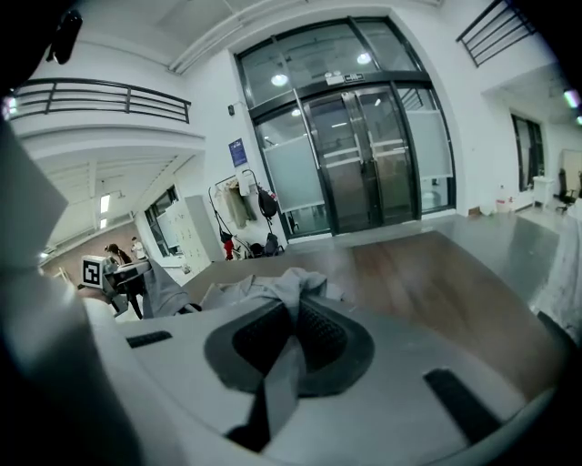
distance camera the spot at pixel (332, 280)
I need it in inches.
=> 15.1in
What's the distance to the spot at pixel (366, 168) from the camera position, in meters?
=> 1.967m
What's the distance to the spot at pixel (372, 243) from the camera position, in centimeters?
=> 49.8cm
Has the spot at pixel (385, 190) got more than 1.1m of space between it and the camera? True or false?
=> true
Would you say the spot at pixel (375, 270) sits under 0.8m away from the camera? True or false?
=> true
